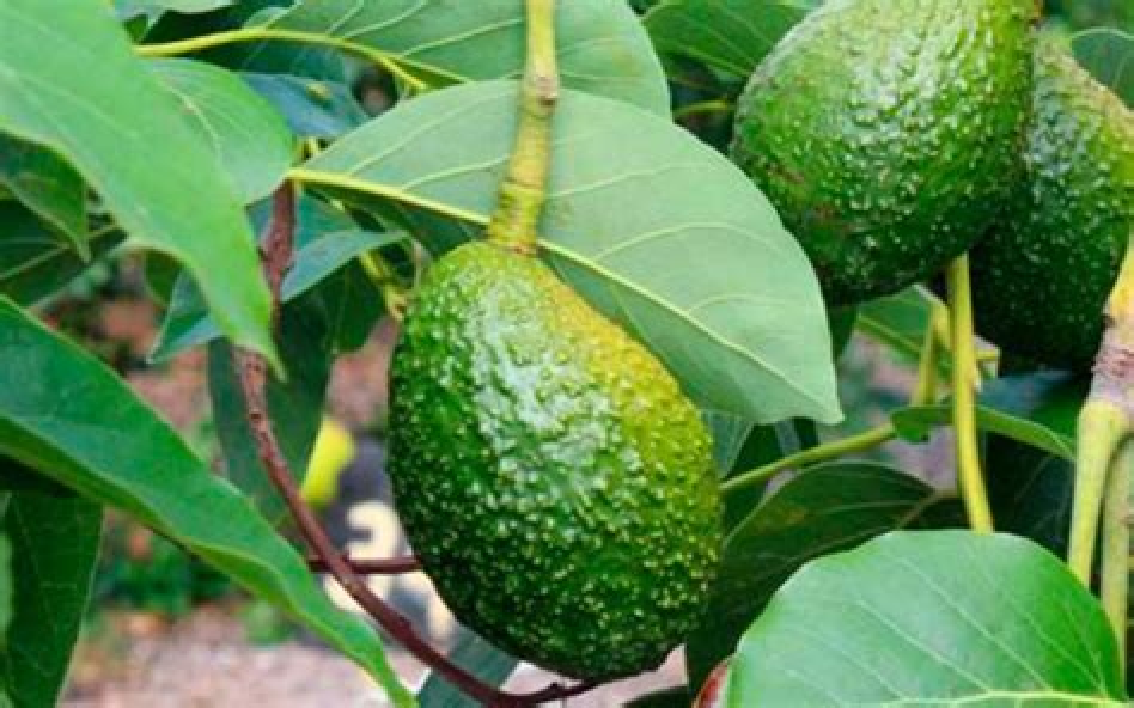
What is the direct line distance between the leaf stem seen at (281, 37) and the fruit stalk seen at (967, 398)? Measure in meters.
Approx. 0.193 meters.

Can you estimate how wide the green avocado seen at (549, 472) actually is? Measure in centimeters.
Approx. 7.1 centimeters.

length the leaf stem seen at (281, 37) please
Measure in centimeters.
Approx. 7.2 centimeters.

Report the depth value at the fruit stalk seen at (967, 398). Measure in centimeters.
Approx. 90.5 centimeters.

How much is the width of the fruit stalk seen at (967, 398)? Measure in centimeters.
Approx. 0.5 centimeters.

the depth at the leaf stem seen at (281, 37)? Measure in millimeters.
Approx. 912 millimeters.

